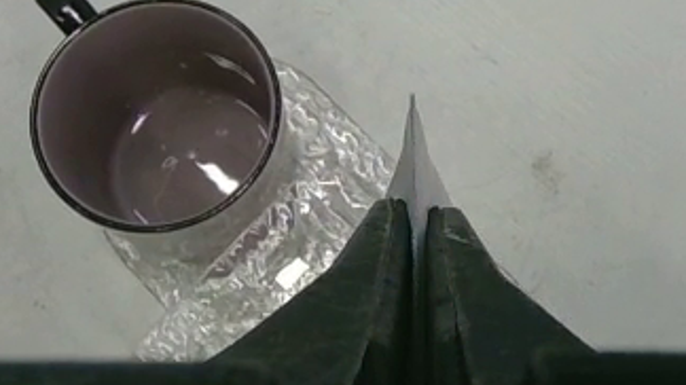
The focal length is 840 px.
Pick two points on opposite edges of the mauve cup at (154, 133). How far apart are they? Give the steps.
Physical size ~ 8.7 cm
Endpoints: (33, 115), (278, 153)
Apparent size = sqrt((278 - 33)**2 + (153 - 115)**2) = 248 px
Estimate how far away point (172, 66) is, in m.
0.355
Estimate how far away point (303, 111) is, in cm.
39.3
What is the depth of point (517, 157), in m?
0.395
